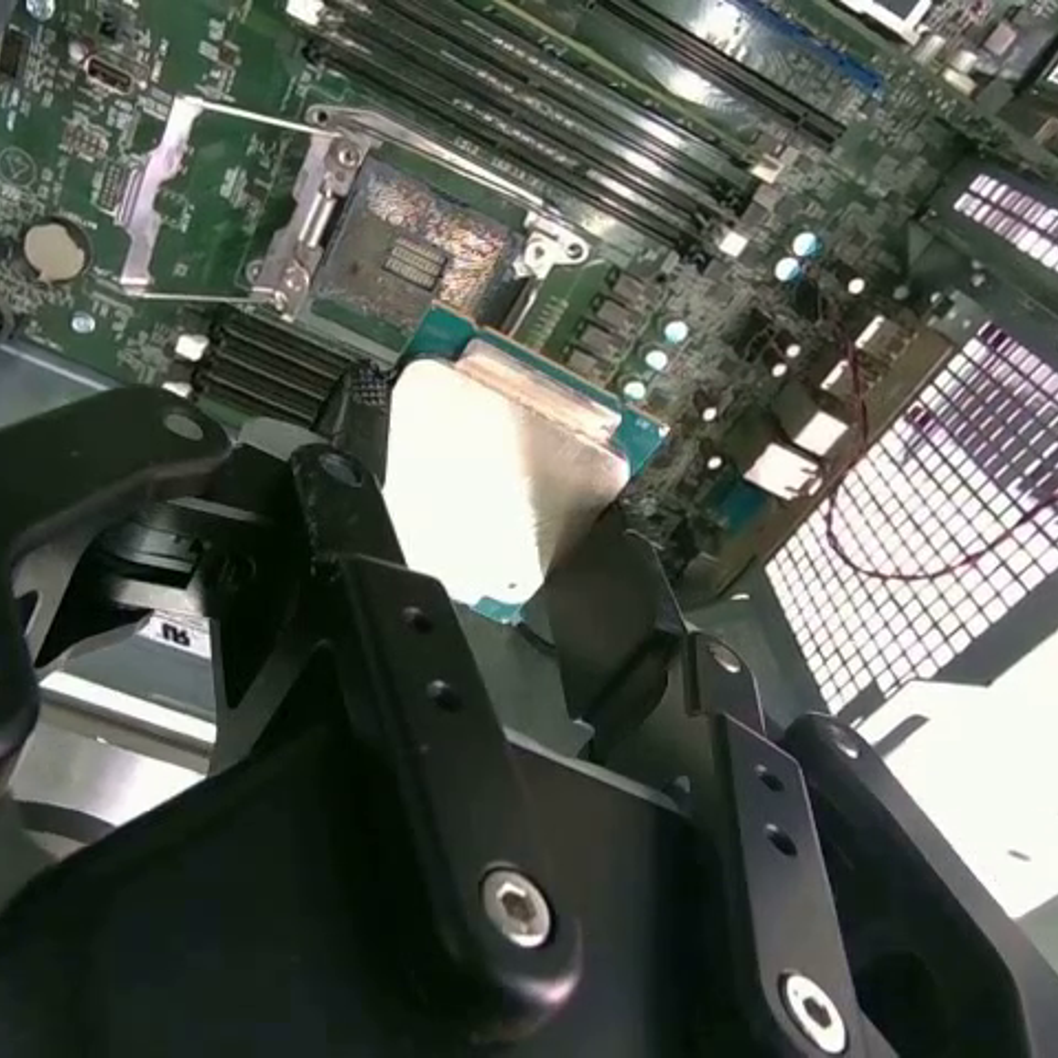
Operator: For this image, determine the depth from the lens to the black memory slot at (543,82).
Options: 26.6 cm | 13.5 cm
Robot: 26.6 cm
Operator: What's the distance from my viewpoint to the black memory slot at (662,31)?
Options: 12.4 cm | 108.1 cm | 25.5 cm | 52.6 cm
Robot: 25.5 cm
